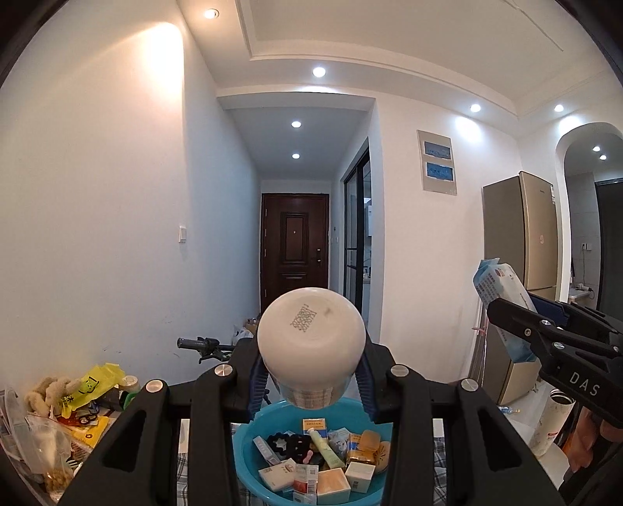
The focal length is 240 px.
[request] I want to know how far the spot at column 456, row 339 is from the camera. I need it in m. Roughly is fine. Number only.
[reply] 1.6
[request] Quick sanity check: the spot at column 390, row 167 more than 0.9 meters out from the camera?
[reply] Yes.
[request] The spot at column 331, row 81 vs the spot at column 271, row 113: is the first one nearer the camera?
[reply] Yes.
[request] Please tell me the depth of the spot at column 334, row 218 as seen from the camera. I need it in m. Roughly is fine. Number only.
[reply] 3.9
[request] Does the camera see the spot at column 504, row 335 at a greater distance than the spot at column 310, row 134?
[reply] No.
